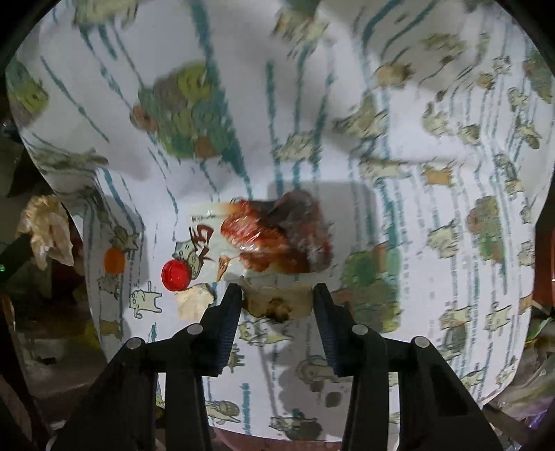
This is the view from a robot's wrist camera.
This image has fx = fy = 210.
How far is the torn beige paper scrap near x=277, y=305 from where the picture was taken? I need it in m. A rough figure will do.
0.12

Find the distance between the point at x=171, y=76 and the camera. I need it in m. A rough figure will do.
0.07

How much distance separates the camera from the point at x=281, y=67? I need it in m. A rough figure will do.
0.08

